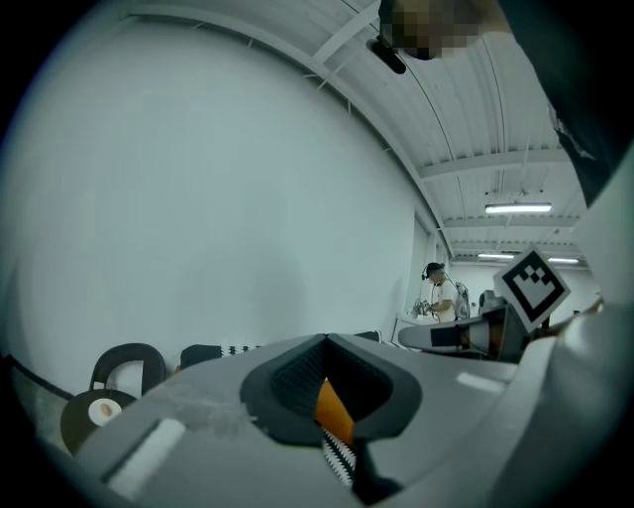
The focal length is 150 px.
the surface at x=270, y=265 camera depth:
75.7 centimeters
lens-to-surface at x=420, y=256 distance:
266.4 centimeters
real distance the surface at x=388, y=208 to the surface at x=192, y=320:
180.4 centimeters
